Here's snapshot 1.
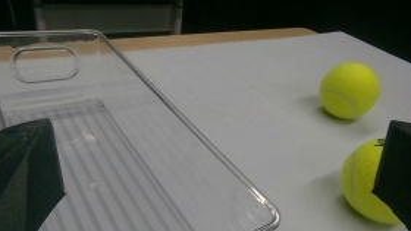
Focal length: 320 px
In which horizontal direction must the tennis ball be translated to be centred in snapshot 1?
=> left
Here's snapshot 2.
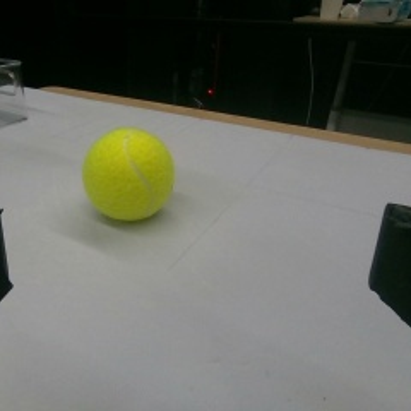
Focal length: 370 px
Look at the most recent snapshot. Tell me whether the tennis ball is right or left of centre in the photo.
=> left
